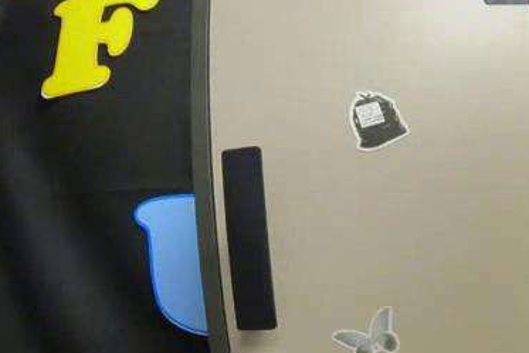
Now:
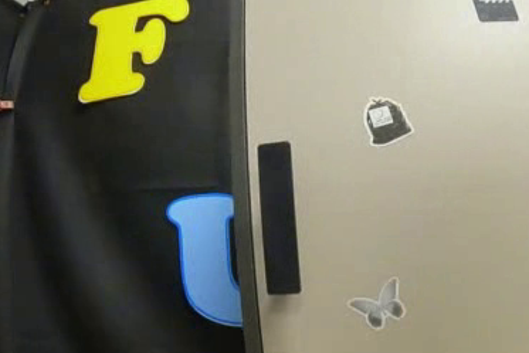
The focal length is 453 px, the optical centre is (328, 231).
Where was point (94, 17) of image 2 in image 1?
[59, 8]
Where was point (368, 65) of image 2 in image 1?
[354, 55]
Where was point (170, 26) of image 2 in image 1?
[138, 15]
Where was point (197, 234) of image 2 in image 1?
[167, 239]
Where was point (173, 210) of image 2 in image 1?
[141, 213]
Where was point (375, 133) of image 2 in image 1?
[363, 135]
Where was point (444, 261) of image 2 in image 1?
[445, 283]
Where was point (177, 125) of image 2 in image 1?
[145, 122]
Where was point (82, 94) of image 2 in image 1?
[46, 89]
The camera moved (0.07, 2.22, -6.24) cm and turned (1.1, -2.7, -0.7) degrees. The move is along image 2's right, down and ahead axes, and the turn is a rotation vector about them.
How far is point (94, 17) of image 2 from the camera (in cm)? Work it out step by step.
Match in image 1: (59, 8)
Lens distortion: too large to triangulate
Depth by eye: about 96.2 cm
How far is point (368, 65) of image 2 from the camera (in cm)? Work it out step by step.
Match in image 1: (354, 55)
Lens distortion: too large to triangulate
Depth by eye: about 40.5 cm
